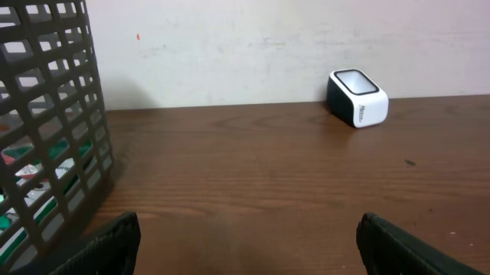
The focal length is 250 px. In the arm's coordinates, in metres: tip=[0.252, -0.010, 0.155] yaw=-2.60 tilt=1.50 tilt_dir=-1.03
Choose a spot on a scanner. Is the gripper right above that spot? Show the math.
Scanner: at (357, 97)
Spot straight below the gripper: below the picture
Gap right in the picture ~ 0.210 m
Gap up in the picture ~ 0.382 m
Picture right, in the arm's axes = (cos(yaw), sin(yaw)) = (cos(-2.60), sin(-2.60)) = (-0.857, -0.516)
Picture up, in the arm's axes = (-sin(yaw), cos(yaw)) = (0.516, -0.857)
Move = gap right * picture right + gap up * picture up = 0.210 * (-0.857, -0.516) + 0.382 * (0.516, -0.857) = (0.017, -0.436) m
Target = tip + move = (0.252, -0.010) + (0.017, -0.436) = (0.269, -0.446) m
Length of the move = sqrt(0.017**2 + (-0.436)**2) = 0.436 m
Lined up (within 0.02 m)? 0.436 >= 0.02, so no
